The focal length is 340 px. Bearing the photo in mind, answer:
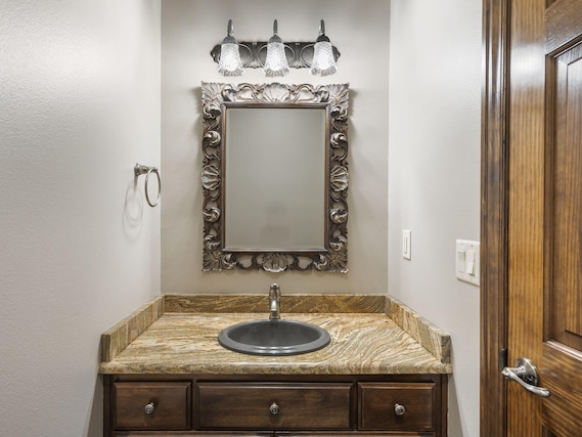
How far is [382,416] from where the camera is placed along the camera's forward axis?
1153 millimetres

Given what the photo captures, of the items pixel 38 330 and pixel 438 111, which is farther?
pixel 438 111

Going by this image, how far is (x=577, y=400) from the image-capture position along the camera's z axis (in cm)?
70

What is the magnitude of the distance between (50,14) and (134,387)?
3.62 ft

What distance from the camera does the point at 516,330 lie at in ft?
2.79

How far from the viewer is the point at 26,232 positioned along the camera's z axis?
0.72 metres

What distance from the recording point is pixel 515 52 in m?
0.86

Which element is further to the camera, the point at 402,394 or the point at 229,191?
the point at 229,191

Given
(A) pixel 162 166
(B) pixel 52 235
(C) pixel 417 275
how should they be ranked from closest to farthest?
(B) pixel 52 235, (C) pixel 417 275, (A) pixel 162 166

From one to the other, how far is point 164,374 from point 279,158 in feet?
3.44

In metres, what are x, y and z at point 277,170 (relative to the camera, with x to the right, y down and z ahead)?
(-0.07, -0.24, 1.67)

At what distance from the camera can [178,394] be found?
112 centimetres

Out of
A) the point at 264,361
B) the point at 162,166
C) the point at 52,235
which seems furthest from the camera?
the point at 162,166

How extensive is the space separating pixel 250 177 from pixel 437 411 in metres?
1.21

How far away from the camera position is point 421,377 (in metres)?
1.16

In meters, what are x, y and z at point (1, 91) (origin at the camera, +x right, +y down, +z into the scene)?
(-0.57, -0.25, 0.65)

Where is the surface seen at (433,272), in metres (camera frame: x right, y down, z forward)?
(0.51, 0.20, 1.26)

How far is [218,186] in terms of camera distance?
166cm

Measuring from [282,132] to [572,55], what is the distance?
3.75 feet

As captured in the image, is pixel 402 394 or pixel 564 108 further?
pixel 402 394

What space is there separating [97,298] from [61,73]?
0.65 metres

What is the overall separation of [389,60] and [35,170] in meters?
1.57

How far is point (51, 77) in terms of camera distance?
80 centimetres
